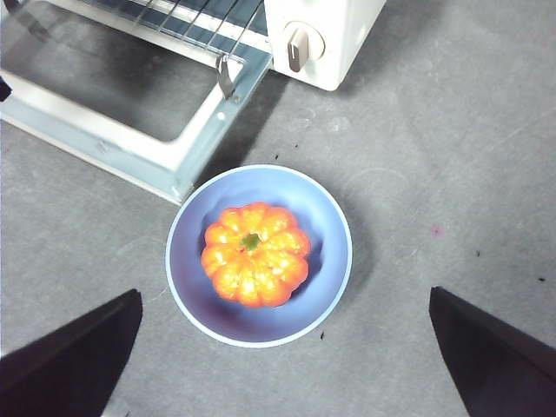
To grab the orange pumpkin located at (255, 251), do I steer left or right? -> Left
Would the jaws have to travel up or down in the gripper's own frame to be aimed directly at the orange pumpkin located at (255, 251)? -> Down
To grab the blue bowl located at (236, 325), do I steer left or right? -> Left
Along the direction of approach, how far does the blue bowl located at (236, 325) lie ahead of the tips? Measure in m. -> 0.134 m
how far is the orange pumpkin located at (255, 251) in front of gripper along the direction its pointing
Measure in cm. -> 14.8 cm
